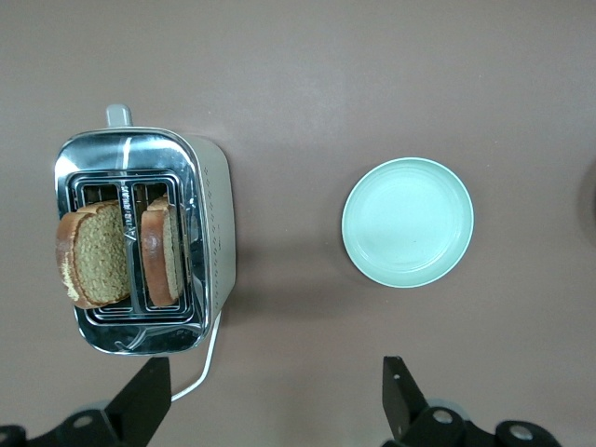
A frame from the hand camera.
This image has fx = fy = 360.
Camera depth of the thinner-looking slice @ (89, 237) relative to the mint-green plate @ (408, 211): closer.
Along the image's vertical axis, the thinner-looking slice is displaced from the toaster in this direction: down.
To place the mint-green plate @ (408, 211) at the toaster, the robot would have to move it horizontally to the left in the image.
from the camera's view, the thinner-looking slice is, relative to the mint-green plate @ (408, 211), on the left.
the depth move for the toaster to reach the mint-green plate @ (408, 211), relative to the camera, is farther
